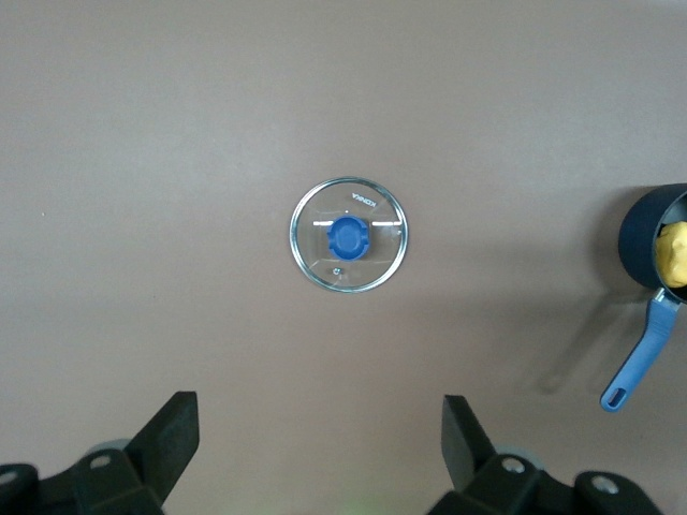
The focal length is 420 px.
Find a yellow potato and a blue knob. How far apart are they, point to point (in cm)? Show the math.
Yellow potato: at (671, 241), depth ≈ 54.3 cm
Blue knob: at (349, 235), depth ≈ 57.3 cm
Offset across the image ≈ 42.4 cm
Depth offset = 57.3 - 54.3 = 3.0 cm
Straight-line distance = √(offset across the image² + depth offset²) = √(42.4² + 3.0²) = 42.5 cm
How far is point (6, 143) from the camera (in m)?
0.607
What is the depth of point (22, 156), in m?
0.610
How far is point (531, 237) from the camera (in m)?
0.615
